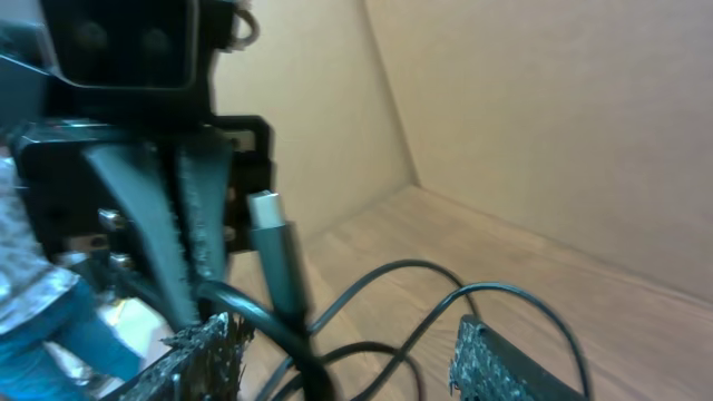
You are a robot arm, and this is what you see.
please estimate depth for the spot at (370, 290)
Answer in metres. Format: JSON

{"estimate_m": 0.723}

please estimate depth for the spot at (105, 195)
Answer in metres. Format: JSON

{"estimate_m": 0.125}

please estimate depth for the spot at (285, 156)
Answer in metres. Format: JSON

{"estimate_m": 0.912}

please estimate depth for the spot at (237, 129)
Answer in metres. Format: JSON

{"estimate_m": 0.177}

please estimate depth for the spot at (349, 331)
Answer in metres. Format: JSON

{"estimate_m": 0.641}

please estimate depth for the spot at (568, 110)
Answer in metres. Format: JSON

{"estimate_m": 0.494}

